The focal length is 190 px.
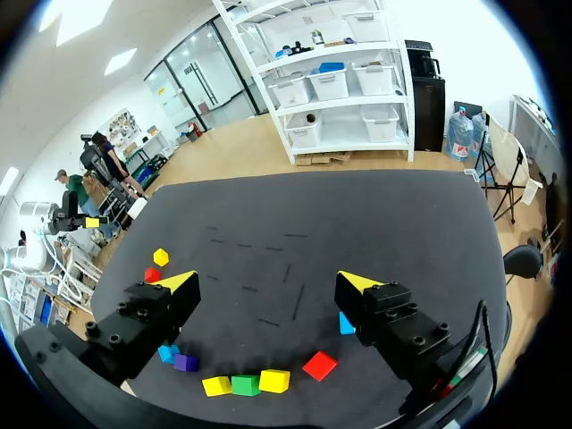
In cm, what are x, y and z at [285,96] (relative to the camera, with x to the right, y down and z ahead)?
(8.3, -85.3, 125.2)

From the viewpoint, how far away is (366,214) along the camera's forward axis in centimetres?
31.4

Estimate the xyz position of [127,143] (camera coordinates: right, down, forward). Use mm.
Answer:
(-3200, -1418, 3006)

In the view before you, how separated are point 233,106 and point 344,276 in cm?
391.5

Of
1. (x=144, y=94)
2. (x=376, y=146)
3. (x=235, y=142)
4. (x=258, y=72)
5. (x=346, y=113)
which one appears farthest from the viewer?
(x=144, y=94)

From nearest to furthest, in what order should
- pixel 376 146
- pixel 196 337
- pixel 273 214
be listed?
pixel 196 337
pixel 273 214
pixel 376 146

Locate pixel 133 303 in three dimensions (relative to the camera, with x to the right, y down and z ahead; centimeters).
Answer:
(-6.0, 4.1, 5.6)

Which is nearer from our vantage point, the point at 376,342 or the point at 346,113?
the point at 376,342

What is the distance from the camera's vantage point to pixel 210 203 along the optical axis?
20.87 inches

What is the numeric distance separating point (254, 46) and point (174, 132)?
2987mm

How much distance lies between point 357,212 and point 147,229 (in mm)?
687

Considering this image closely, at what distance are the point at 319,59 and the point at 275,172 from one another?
1162 millimetres

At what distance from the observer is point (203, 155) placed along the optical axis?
290.6 centimetres

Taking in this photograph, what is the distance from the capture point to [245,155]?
2.260 m

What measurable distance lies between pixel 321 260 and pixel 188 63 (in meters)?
4.129

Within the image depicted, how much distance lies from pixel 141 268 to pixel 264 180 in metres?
0.461

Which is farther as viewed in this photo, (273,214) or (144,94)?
(144,94)

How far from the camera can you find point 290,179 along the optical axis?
1.515 ft

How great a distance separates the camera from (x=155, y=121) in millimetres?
3491

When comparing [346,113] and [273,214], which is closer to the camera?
[273,214]

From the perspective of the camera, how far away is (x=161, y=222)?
575mm

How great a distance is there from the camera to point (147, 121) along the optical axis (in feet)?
10.837

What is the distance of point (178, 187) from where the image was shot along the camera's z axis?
0.710 m
